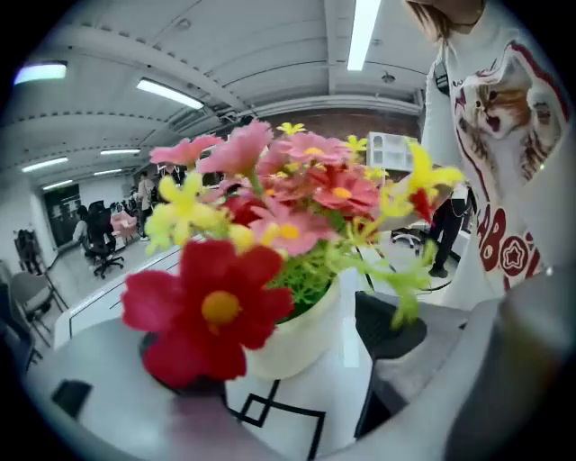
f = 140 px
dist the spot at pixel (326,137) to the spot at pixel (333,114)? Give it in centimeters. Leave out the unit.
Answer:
54.2
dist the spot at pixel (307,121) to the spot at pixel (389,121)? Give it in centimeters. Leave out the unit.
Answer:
179.5
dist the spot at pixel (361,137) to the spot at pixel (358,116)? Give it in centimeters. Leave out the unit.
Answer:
47.1
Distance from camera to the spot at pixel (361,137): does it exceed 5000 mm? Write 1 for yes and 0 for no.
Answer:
0
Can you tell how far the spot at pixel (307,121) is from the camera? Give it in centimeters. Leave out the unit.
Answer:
250.0
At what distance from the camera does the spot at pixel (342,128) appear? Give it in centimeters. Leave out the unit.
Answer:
240.0
